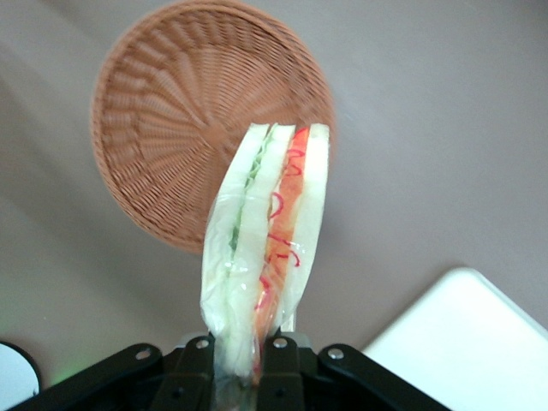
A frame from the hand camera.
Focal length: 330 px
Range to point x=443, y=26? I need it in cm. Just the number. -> 38.9
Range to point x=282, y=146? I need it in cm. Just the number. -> 17.7
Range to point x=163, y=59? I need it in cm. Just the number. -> 40.9
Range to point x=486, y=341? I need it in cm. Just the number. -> 46.9
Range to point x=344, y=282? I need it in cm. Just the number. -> 47.2
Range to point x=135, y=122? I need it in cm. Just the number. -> 43.3
